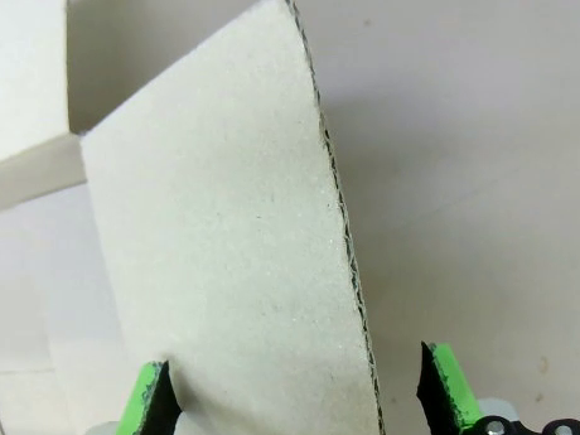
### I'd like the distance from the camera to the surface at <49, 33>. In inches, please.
7.4

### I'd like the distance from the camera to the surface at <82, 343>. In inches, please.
11.4

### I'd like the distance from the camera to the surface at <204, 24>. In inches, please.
10.7

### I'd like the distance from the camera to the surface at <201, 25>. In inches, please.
10.7

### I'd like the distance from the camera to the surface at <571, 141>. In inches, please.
9.4

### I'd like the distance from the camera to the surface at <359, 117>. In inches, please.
10.2

